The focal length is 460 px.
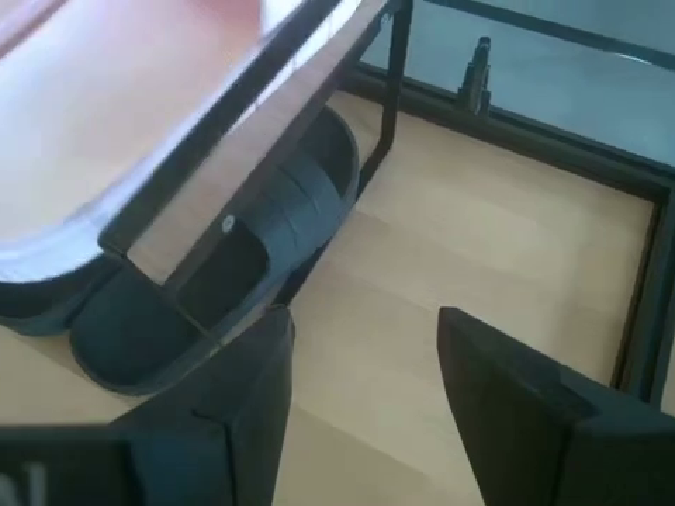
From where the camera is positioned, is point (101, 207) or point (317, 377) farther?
point (317, 377)

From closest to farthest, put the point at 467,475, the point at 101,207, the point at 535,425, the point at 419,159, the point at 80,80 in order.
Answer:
the point at 535,425
the point at 101,207
the point at 80,80
the point at 467,475
the point at 419,159

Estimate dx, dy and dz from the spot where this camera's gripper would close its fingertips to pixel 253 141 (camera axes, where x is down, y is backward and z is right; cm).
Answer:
(-5.8, -5.6, -4.0)

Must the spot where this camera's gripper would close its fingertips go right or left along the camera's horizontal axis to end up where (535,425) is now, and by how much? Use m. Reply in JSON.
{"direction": "right", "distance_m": 0.019}

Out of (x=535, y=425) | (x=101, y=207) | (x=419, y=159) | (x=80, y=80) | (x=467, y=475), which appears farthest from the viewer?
(x=419, y=159)

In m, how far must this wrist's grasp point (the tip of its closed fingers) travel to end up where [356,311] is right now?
0.20

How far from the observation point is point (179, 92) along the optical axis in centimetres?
16.3

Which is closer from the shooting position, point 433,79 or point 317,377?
point 317,377

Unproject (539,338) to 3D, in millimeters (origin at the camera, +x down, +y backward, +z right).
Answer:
(55, -295, 130)

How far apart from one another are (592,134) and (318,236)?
240mm

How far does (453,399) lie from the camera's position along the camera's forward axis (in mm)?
98

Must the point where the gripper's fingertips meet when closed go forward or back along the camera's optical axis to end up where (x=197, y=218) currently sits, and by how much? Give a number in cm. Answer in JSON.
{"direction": "forward", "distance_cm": 3.3}

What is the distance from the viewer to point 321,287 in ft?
1.03

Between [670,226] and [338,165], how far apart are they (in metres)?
0.23

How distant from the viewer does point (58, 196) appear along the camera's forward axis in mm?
143

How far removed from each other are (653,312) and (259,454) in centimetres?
29.9

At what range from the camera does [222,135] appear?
14.9cm

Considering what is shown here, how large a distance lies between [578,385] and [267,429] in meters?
0.05

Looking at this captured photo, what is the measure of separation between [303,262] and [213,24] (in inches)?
6.02

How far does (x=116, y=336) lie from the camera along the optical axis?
0.941 feet

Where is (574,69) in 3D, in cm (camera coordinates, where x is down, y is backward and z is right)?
(-15.8, -39.4, 20.4)

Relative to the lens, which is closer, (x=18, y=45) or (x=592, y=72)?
(x=18, y=45)

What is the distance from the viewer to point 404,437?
274 millimetres

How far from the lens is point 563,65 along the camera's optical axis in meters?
0.40

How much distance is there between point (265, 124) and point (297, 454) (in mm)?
196

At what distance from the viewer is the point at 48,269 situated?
145 millimetres

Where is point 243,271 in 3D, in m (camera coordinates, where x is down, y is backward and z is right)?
(0.013, -0.307, -0.063)
